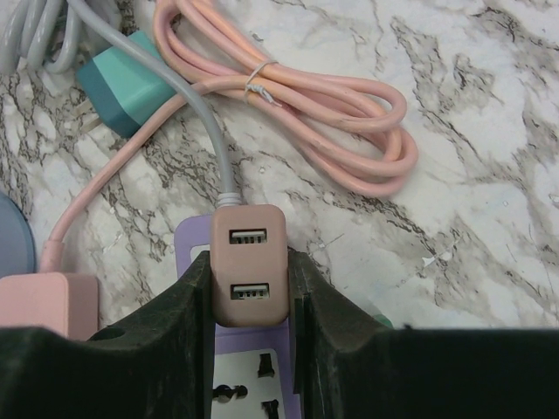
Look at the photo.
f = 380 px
### Estimate depth: the purple power strip @ (244, 384). [inches]
approximately 6.2 inches

### Is the tan-pink two-port USB charger plug @ (248, 266) less than 7 inches from the camera? (yes/no)
yes

### If I'm looking through this camera, how far away is the point at (545, 276), in inches?
approximately 6.9 inches

### How far into the scene is the point at (174, 183), counting from the camera, in inches?
approximately 8.0 inches

### What's the 3D distance the point at (545, 276) to the point at (237, 38), in inches?
approximately 7.3 inches

### What depth would a depth sensor at the camera report for the point at (237, 38), in inches?
approximately 7.4 inches

### Need depth of the point at (513, 291) from the camera. [inches]
approximately 6.9 inches

